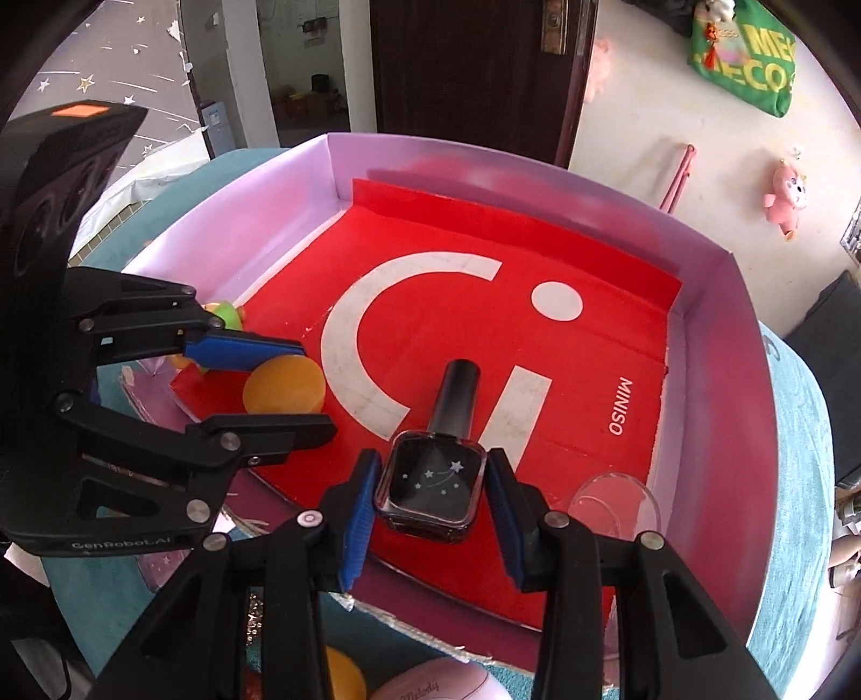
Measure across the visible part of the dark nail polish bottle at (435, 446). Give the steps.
Real span ~ 3.1 cm
Edges: (397, 436), (485, 459)
Span in pixels = sqrt((485 - 397)**2 + (459 - 436)**2) = 91 px
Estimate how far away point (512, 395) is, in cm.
15.3
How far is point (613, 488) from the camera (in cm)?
12.6
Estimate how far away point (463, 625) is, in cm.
10.0
